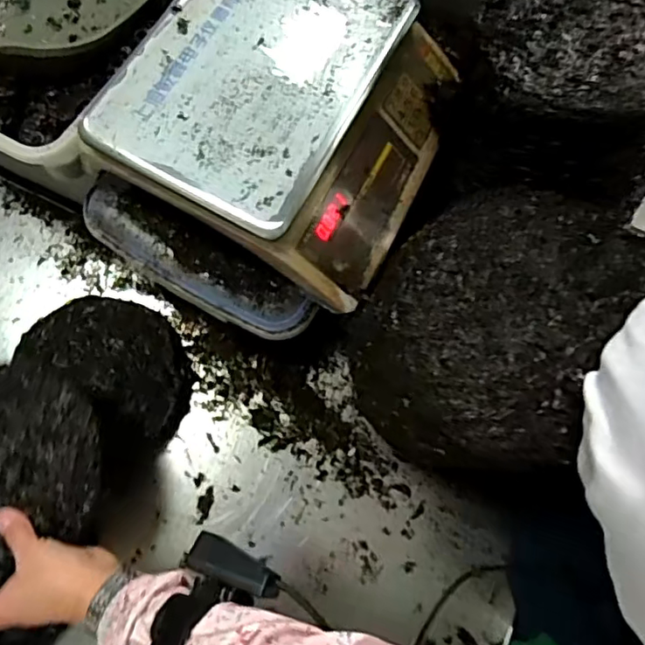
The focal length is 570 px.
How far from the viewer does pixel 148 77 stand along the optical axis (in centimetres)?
52.9

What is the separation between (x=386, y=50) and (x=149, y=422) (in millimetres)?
511

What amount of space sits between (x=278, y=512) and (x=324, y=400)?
0.15m

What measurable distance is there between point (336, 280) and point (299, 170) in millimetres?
120

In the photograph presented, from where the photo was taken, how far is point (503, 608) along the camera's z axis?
0.74m

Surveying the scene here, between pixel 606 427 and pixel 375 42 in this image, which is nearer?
pixel 606 427

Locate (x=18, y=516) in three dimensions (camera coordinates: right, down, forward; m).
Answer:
(-0.278, 0.173, 0.521)

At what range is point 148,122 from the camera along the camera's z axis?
0.52 m

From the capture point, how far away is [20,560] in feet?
1.63

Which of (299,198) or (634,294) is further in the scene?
(299,198)

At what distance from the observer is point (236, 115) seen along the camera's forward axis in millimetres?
530

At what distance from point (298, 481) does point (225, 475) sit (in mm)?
91

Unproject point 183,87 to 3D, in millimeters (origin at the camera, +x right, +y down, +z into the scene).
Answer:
(-141, -237, 531)

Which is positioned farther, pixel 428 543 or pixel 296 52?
pixel 428 543

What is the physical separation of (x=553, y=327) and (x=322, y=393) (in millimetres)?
380

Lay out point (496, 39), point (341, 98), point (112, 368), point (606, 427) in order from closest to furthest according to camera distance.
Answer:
point (606, 427) → point (496, 39) → point (341, 98) → point (112, 368)

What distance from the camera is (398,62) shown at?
0.60 meters

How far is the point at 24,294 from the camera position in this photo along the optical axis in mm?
758

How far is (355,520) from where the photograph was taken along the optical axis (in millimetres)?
745

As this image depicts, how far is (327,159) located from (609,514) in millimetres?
375

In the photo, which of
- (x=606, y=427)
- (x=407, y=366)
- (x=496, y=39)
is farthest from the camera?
(x=496, y=39)

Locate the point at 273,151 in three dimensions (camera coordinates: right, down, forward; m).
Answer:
(-0.048, -0.167, 0.526)

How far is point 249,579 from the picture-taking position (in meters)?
0.45
